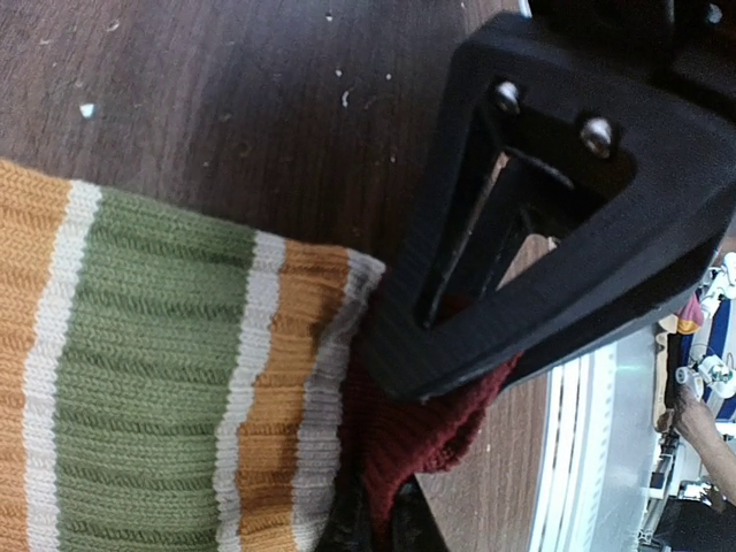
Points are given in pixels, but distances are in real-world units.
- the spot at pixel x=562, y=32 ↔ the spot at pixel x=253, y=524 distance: 12.9 centimetres
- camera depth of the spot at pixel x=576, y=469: 21.3 centimetres
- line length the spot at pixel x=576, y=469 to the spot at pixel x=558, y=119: 23.6 centimetres
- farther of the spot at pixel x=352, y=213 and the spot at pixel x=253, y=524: the spot at pixel x=352, y=213
